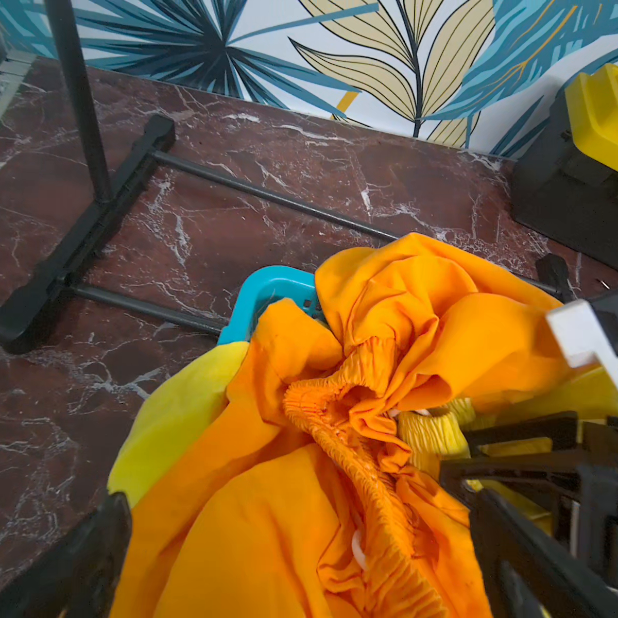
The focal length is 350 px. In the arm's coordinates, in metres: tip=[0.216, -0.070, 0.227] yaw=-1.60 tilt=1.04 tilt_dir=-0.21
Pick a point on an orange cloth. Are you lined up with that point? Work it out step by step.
Orange cloth: pixel (294, 483)
Going straight down, the gripper lands at: (251, 514)
Gap right in the image ≈ 0.024 m
Gap up in the image ≈ 0.014 m
Image right, in the arm's axes = (cos(yaw), sin(yaw)) = (cos(-1.60), sin(-1.60)) = (-0.029, -1.000)
Image up, in the arm's axes = (-sin(yaw), cos(yaw)) = (1.000, -0.029)
Move = gap right · image right + gap up · image up = 0.024 · (-0.029, -1.000) + 0.014 · (1.000, -0.029) = (0.013, -0.024) m
Target = tip + move = (0.216, -0.070) + (0.013, -0.024) = (0.229, -0.094) m
Length of the move = √(0.013² + (-0.024)²) = 0.027 m
Lined up (within 0.02 m)? 0.027 ≥ 0.02, so no
